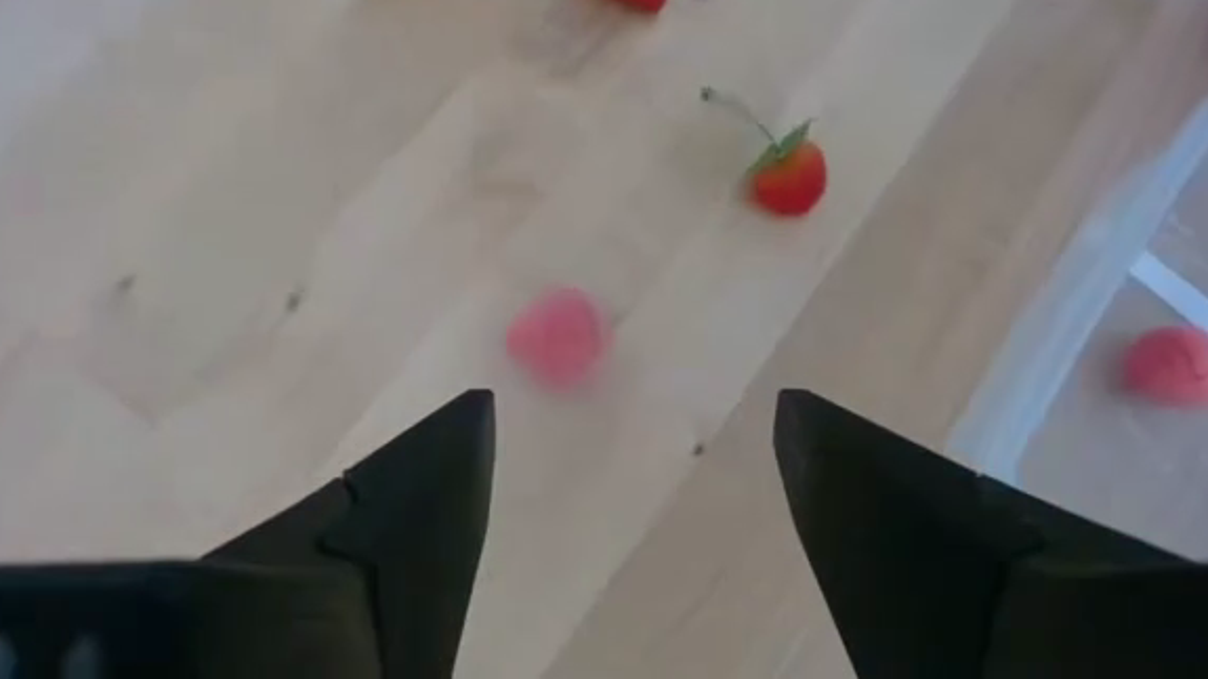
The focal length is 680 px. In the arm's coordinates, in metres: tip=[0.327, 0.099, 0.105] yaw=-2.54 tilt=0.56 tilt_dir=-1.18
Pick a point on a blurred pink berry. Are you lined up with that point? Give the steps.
Blurred pink berry: pixel (557, 335)
Spot straight below the gripper: (566, 434)
Offset right in the image ≈ -0.004 m
Offset up in the image ≈ 0.029 m
Image right, in the arm's axes = (cos(yaw), sin(yaw)) = (cos(-2.54), sin(-2.54)) = (-0.824, -0.566)
Image up, in the arm's axes = (-sin(yaw), cos(yaw)) = (0.566, -0.824)
Move = offset right * image right + offset up * image up = -0.004 * (-0.824, -0.566) + 0.029 * (0.566, -0.824) = (0.020, -0.022) m
Goal = tip + move = (0.327, 0.099) + (0.020, -0.022) = (0.347, 0.077) m
Length of the move = sqrt(0.020^2 + (-0.022)^2) = 0.030 m
Lined up (within 0.02 m)? 0.030 >= 0.02, so no
